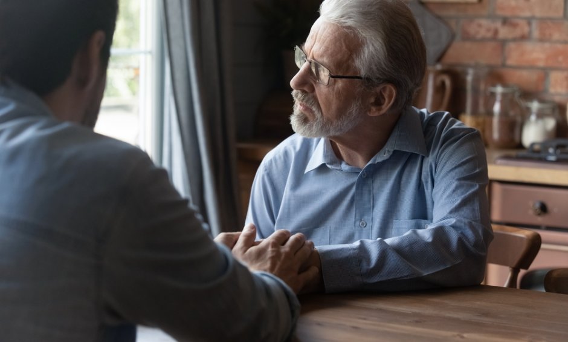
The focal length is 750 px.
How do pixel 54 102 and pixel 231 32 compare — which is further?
pixel 231 32

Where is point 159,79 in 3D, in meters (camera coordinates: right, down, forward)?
(-0.54, -0.39, 3.23)

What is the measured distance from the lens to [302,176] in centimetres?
194

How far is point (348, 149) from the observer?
75.1 inches

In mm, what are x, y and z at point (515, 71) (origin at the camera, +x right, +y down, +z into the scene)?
(1051, -453, 3410)

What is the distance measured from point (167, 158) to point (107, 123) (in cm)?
31

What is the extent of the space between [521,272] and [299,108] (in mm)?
1561

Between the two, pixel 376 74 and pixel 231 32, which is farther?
pixel 231 32

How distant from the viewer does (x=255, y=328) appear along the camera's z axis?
3.29 ft

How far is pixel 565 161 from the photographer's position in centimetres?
286

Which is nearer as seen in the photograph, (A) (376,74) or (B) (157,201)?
(B) (157,201)

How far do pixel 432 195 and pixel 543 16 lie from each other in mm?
1883

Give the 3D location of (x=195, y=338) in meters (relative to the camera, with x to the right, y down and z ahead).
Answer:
(-0.11, 0.21, 0.95)

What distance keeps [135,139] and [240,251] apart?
181cm

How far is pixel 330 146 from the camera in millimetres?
1920

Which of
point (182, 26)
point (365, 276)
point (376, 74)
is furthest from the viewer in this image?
point (182, 26)

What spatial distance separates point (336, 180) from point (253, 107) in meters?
1.89

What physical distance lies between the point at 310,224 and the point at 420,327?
0.65 metres

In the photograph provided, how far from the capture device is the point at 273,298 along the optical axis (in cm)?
107

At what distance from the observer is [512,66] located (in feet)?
11.2

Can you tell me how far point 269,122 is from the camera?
3635 mm

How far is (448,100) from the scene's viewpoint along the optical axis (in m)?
3.40

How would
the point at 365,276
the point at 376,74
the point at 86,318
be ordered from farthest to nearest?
the point at 376,74 → the point at 365,276 → the point at 86,318
